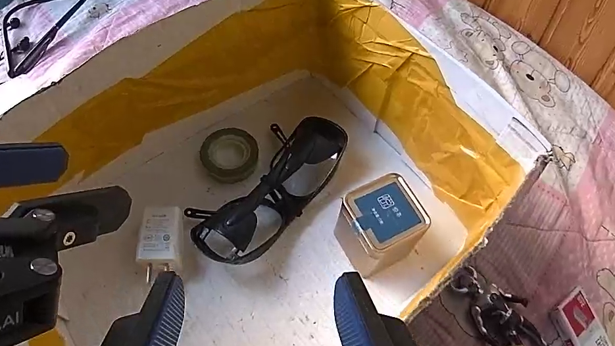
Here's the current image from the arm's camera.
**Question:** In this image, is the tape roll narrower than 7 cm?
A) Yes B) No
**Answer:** A

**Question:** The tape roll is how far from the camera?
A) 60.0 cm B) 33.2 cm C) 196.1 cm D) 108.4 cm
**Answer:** B

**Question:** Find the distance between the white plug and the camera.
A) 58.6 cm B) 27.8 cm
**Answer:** B

